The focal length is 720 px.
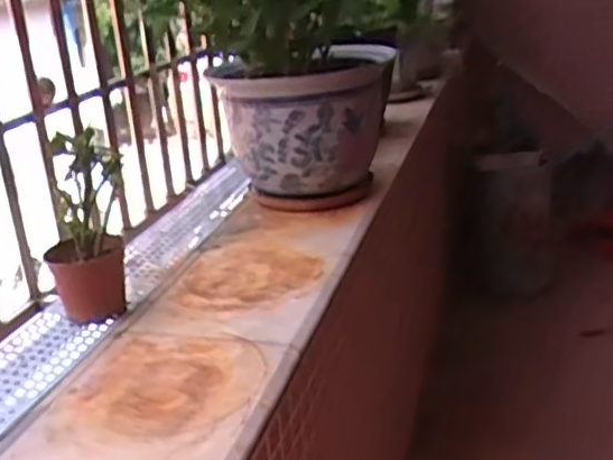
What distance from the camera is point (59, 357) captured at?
1062mm

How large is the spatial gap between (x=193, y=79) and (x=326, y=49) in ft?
1.29

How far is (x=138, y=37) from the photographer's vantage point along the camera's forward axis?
5.202 feet

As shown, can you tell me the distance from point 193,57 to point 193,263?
841mm

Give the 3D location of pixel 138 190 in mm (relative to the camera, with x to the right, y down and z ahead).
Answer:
(-394, -93, 1670)

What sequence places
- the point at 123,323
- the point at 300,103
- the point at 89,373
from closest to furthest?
the point at 89,373
the point at 123,323
the point at 300,103

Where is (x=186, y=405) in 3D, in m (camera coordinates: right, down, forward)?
(-0.153, 0.224, 0.913)

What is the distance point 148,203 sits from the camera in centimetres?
174.4

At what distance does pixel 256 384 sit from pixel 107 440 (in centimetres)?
20.4

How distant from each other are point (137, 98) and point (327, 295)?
75.2cm

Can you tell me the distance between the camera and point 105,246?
1200 mm

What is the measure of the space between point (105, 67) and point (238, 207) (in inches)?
19.97

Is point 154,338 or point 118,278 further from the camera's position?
point 118,278

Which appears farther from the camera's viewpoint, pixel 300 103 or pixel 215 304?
pixel 300 103

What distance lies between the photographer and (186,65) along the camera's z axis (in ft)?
6.67

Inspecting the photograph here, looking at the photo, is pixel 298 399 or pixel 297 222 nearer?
pixel 298 399

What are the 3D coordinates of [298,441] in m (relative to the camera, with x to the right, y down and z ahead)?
(-0.013, 0.355, 1.209)

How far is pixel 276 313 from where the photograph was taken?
114.4 cm

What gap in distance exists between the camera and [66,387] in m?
0.98

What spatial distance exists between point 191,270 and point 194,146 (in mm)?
810

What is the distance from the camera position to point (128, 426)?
0.87 metres

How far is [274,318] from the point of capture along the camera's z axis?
3.691 feet

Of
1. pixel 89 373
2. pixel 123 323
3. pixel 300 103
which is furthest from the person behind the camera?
pixel 300 103
